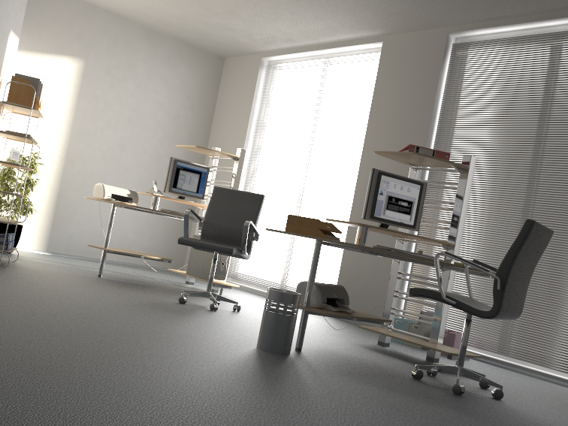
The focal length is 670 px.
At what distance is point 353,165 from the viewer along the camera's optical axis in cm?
714

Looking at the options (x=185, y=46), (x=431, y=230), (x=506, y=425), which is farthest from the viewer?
(x=185, y=46)

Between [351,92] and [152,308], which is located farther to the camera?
[351,92]

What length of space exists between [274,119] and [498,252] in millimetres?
3633

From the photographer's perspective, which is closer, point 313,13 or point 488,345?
point 488,345

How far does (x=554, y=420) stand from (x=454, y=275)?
1.56 meters

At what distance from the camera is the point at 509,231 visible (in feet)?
18.7

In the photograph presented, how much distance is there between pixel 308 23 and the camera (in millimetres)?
7099

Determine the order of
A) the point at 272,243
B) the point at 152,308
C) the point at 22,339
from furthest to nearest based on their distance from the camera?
1. the point at 272,243
2. the point at 152,308
3. the point at 22,339

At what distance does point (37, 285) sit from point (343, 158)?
363 cm

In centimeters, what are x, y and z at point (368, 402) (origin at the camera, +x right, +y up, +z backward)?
(39, -88, -313)

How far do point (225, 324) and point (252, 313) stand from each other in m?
1.01

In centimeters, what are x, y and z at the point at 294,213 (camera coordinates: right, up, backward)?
(13, 0, -782)

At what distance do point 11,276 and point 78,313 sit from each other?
1.43 metres

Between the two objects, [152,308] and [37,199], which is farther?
[37,199]

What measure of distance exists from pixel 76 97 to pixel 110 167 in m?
0.93

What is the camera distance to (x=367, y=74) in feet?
23.7

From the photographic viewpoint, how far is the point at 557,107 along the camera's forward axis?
5.59 meters

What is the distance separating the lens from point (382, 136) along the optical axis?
6.83m

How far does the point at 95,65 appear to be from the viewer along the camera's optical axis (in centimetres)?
789

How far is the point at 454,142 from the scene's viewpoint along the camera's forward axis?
627 cm

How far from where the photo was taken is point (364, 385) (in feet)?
11.5

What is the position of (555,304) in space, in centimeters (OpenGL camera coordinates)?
(214, -72, -533)
